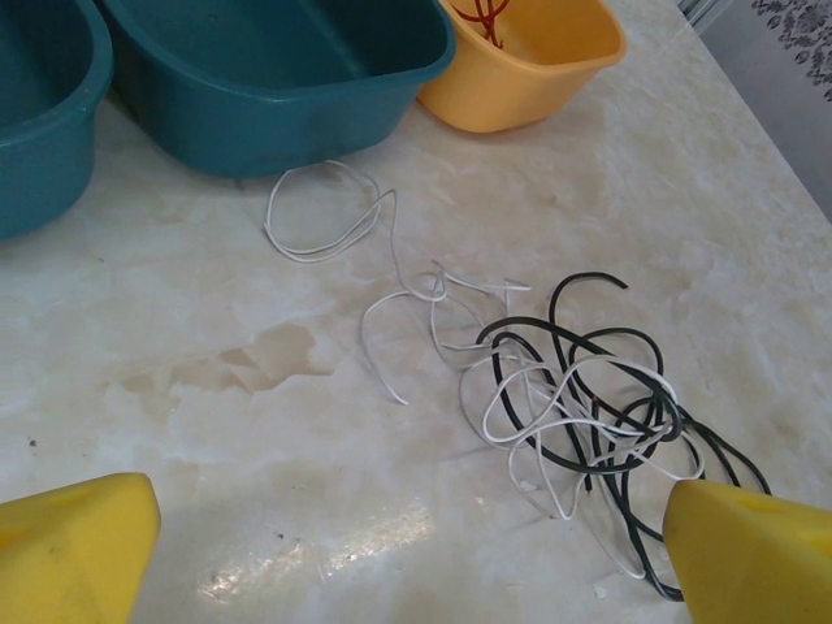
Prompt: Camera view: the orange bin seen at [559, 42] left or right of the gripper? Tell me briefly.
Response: Right, I think.

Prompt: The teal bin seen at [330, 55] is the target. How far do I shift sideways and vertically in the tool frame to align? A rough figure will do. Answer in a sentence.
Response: The gripper should go 5 centimeters left and 8 centimeters up.

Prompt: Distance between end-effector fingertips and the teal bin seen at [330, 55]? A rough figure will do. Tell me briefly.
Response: Close to 30 centimeters.

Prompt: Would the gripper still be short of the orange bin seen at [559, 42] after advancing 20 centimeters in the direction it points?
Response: yes

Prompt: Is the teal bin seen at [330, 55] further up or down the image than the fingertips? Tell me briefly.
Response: The teal bin seen at [330, 55] is further up in the image.

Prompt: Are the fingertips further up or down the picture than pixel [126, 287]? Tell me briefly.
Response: In the picture, the fingertips appear further down.

